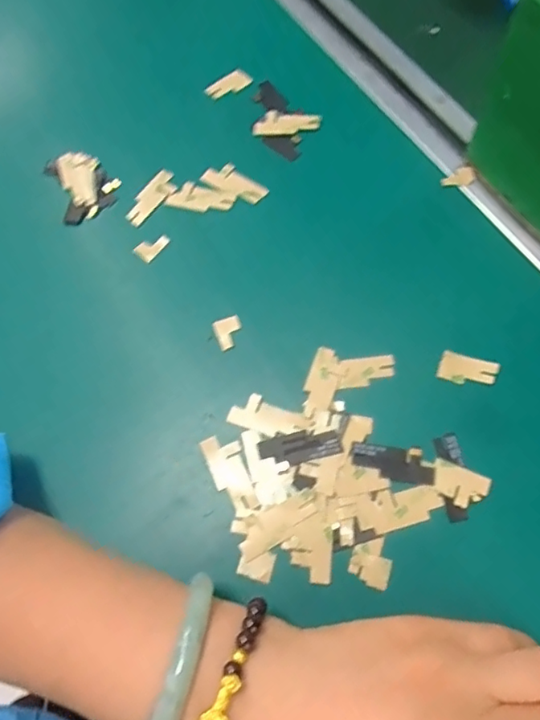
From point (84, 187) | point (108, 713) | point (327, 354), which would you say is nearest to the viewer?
point (108, 713)

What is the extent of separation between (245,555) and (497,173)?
0.807 feet

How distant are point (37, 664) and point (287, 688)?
0.295 feet

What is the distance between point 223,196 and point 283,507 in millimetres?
186

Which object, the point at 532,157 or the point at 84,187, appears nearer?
the point at 532,157

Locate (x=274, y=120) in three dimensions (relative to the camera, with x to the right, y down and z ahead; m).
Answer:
(0.003, -0.152, 0.354)

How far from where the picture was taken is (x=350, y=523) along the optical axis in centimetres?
25.9

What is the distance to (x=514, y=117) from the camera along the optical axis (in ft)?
0.93

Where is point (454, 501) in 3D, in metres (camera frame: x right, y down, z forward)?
(0.086, 0.066, 0.260)

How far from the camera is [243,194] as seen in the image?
1.097 ft

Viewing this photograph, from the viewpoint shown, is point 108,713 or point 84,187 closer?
point 108,713

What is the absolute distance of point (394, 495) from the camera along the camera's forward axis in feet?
0.86

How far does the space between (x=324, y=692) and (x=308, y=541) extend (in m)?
0.07

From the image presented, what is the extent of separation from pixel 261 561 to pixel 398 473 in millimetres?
76

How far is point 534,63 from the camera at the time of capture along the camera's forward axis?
0.26 meters

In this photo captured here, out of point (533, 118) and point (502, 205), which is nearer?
point (533, 118)

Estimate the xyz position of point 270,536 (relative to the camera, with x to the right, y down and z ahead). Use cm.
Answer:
(0.0, 8.2, 26.0)

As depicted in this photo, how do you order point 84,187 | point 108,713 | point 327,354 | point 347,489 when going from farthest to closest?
point 84,187 > point 327,354 > point 347,489 > point 108,713

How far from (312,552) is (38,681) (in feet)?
0.39

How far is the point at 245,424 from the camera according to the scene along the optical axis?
11.07 inches

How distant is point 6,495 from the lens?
23.3 centimetres

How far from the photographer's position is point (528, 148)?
0.29 meters

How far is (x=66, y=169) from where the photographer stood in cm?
34.6
